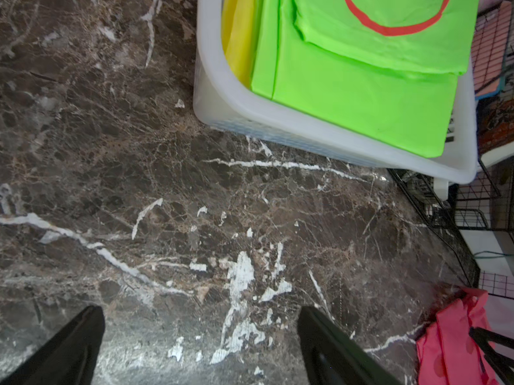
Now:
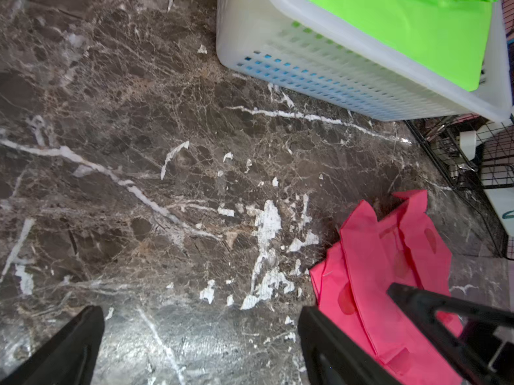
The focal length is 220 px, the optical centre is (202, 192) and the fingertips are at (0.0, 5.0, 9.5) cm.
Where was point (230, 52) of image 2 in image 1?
[203, 114]
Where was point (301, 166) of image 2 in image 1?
[276, 214]
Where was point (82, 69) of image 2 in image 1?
[54, 132]
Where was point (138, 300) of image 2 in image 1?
[104, 364]
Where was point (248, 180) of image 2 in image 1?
[222, 232]
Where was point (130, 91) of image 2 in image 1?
[103, 151]
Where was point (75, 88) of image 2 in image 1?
[45, 152]
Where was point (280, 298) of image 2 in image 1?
[251, 348]
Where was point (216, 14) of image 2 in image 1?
[194, 72]
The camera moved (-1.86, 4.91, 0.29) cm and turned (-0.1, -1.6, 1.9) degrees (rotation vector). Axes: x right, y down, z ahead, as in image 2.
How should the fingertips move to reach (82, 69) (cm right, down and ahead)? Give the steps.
Match in image 1: (54, 132)
Lens distortion: small
Without the rotation = (54, 132) rotated by (0.1, 1.6, -1.9) degrees = (61, 137)
Shift in y = 137 - 69 = 68 px
Pixels from centre = 137 - 192 = -55 px
Depth = (focal length * move down - pixels from centre * move ahead) / shift = (220 * 4.91 - (-55) * 0.29) / 68 = (1080.2 - (-15.95)) / 68 = 1096.15 / 68 = 16.1 cm
Right of the camera ≈ -8.7 cm
Down from the camera ≈ -8.4 cm
Offset = (right, down, depth) - fingertips = (-8.7, -8.4, 16.1) - (0.0, 5.0, 9.5) = (-8.7, -13.4, 6.6) cm
Would the fingertips close on that exact spot? no
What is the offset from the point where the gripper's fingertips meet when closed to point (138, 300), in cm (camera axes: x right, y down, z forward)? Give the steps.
Match in image 1: (104, 364)
Lens distortion: small
Without the rotation = (104, 364) rotated by (0.1, 1.6, -1.9) degrees = (117, 364)
Shift in y = 364 - 300 = 64 px
Pixels from centre = 364 - 192 = 172 px
Depth = (focal length * move down - pixels from centre * move ahead) / shift = (220 * 4.91 - 172 * 0.29) / 64 = (1080.2 - 49.88) / 64 = 1030.32 / 64 = 16.1 cm
Right of the camera ≈ -4.6 cm
Down from the camera ≈ 7.4 cm
Offset = (right, down, depth) - fingertips = (-4.6, 7.4, 16.1) - (0.0, 5.0, 9.5) = (-4.6, 2.4, 6.6) cm
Would the fingertips close on that exact spot? no
